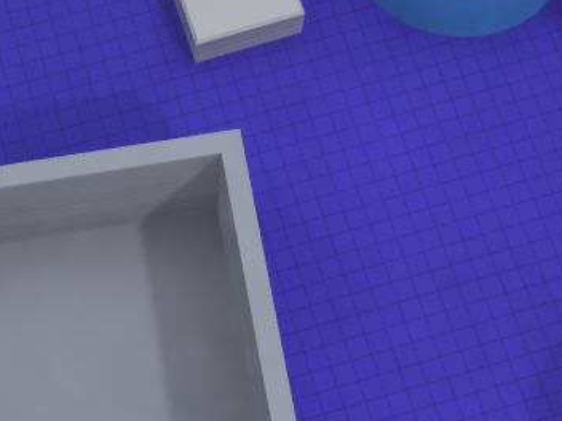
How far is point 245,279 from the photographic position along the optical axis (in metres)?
0.49

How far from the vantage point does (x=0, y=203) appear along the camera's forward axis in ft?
1.68

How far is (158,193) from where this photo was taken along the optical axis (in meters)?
0.54

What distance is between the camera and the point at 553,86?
1.983 feet

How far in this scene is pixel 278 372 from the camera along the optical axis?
481 millimetres

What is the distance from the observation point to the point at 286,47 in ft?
1.98

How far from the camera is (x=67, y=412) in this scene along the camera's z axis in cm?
54.2

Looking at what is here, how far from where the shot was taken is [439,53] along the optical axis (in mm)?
606

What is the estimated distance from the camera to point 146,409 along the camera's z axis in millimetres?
545
